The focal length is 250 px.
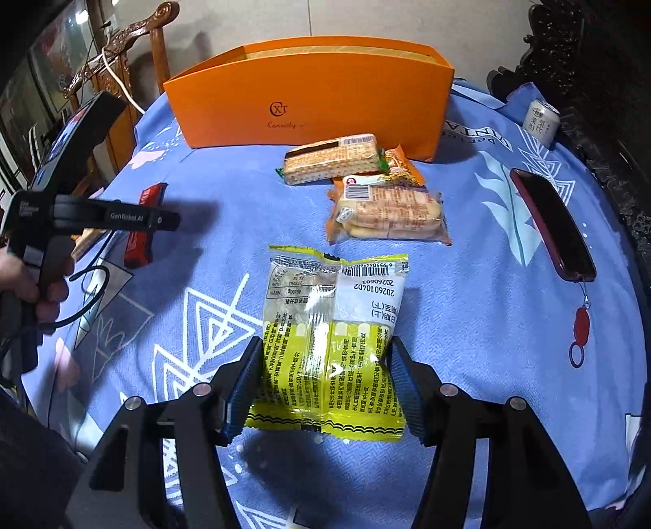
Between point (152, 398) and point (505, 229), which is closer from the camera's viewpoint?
point (152, 398)

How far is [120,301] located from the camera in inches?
6.89

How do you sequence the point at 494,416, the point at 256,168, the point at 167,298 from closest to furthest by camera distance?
the point at 494,416
the point at 167,298
the point at 256,168

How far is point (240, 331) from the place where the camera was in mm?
160

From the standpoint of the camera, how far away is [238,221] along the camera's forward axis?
21.0 cm

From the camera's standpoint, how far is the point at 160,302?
0.173m

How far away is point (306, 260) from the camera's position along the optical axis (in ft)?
0.426

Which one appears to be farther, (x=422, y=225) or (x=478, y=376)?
(x=422, y=225)

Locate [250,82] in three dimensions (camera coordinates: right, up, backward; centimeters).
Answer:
(-8.0, 20.3, -19.5)

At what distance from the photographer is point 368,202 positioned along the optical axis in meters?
0.182

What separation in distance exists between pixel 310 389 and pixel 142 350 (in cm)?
14.5

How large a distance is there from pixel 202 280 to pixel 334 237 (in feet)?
0.359

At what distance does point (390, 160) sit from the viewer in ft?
0.724

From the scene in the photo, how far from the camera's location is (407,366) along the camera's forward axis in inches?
3.44

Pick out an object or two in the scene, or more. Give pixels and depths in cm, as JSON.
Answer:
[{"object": "yellow packet", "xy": [331, 338], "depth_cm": 10.5}, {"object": "orange box", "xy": [309, 106], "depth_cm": 21.5}]

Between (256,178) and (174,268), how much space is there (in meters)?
0.122

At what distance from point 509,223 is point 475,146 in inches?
5.55

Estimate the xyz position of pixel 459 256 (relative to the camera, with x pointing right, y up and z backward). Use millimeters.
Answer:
(102, 16, -174)
